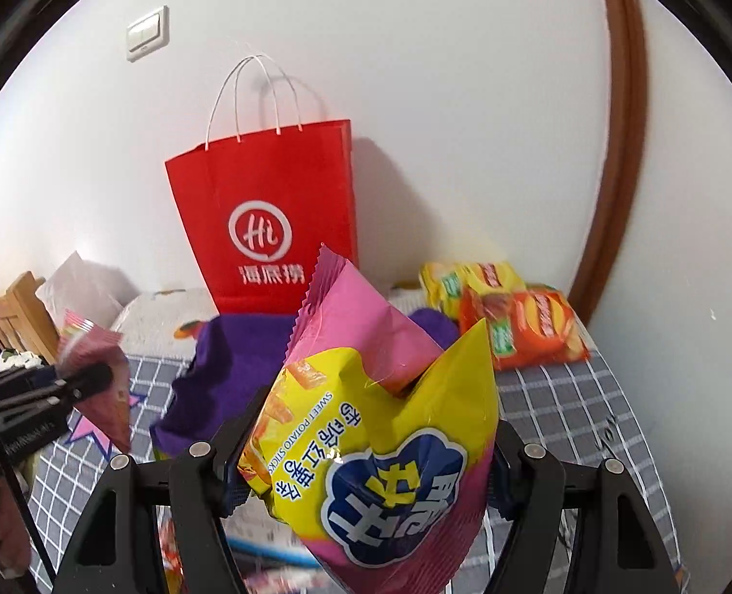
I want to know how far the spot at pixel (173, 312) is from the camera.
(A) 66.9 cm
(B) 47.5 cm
B
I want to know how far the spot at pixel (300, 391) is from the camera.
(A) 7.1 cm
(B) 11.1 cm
A
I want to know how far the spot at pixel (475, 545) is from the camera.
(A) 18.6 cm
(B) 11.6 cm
A
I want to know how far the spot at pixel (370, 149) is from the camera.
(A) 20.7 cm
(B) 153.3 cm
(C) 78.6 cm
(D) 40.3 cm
D
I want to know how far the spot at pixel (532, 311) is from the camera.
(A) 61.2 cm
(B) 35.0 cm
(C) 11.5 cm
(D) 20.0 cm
B
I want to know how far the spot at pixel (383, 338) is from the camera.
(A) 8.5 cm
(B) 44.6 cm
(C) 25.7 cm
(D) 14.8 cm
A
